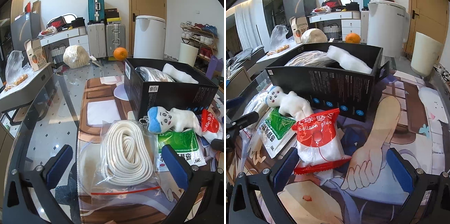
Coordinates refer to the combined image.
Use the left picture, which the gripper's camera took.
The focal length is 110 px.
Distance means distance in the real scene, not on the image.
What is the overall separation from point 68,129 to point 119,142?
0.096m

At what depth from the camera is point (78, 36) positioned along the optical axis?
1.429m

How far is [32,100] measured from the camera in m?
0.690

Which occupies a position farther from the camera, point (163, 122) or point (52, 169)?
point (163, 122)

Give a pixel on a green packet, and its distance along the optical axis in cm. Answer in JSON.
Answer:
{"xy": [178, 148], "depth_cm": 12.0}

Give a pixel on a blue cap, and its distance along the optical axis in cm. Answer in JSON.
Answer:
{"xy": [154, 120], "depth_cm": 12.7}

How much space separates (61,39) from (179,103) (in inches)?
80.72

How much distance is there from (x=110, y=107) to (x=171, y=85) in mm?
115

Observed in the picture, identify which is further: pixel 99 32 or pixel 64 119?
pixel 99 32

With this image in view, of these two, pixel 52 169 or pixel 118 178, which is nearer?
pixel 52 169

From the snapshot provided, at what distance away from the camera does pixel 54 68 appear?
1.893m

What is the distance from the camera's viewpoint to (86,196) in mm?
89

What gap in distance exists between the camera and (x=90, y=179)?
0.106 meters

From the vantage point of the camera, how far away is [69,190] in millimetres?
95

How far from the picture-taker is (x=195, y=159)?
0.342 feet

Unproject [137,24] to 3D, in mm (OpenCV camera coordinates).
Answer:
(100, -365, 320)

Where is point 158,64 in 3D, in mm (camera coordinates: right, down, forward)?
(107, -110, 211)

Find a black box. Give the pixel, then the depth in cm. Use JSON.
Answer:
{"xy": [173, 93], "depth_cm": 13.0}

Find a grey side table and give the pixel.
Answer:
(23, 86)

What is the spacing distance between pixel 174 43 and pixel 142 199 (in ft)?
8.784
